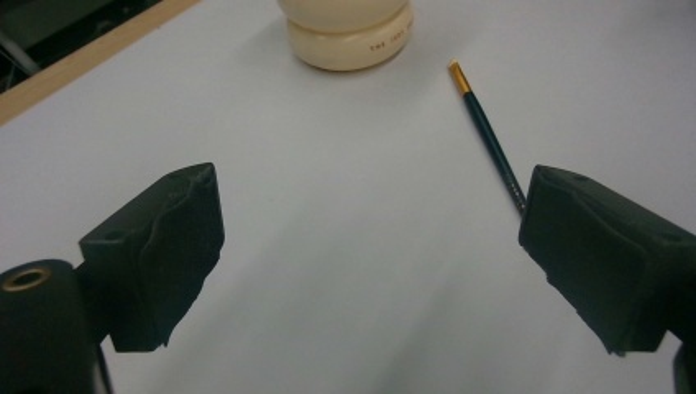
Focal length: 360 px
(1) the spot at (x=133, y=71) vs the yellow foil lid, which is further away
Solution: yellow foil lid not visible
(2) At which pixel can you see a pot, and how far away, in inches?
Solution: (x=347, y=33), 9.9 inches
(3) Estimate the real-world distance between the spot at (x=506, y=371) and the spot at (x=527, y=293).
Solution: approximately 1.5 inches
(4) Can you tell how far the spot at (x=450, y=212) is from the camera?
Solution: approximately 7.8 inches
